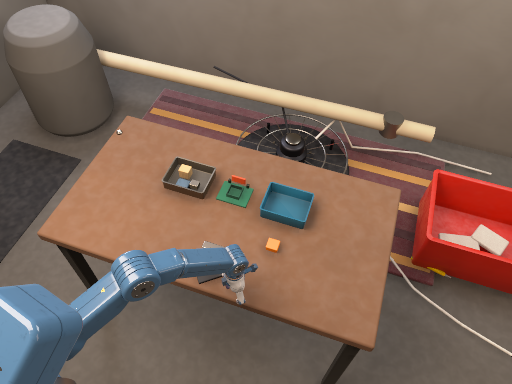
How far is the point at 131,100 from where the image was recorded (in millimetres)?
3259

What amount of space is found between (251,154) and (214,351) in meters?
1.026

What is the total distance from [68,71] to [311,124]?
5.487 ft

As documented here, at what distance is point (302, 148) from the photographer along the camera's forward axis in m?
2.630

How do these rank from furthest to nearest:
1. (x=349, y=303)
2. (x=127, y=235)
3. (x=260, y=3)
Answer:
(x=260, y=3) > (x=127, y=235) > (x=349, y=303)

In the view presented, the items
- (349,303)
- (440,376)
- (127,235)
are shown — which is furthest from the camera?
(440,376)

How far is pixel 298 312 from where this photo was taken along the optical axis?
1455mm

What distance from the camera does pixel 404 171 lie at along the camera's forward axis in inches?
112.61

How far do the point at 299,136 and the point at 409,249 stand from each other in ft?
3.091

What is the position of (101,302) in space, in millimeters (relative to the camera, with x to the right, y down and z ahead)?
(-361, 258, 993)

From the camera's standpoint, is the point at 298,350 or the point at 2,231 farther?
the point at 2,231

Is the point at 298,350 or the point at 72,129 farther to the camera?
the point at 72,129

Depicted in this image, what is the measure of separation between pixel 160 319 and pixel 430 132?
1877 mm

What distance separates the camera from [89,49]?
106.51 inches

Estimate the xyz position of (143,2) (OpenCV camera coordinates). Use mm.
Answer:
(-800, -1347, 3021)

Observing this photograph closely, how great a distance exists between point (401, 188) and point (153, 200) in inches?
67.82

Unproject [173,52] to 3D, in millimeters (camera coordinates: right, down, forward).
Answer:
(-637, -1077, 3282)

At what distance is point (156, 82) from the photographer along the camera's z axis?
339.4 cm

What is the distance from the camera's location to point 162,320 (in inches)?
88.12

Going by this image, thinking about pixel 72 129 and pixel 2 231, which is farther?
pixel 72 129

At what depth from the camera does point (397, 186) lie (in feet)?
9.126

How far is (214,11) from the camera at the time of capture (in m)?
2.887

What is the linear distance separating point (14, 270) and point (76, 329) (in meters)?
2.048
